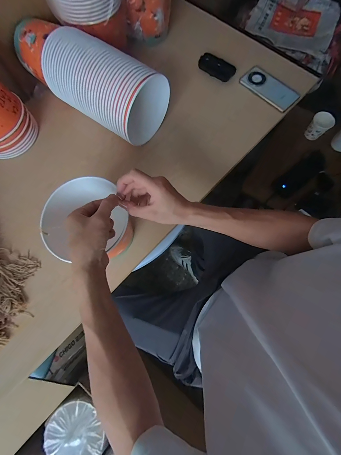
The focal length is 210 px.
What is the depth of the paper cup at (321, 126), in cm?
75.6
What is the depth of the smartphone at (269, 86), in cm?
60.8
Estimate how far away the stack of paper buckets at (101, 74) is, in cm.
52.1
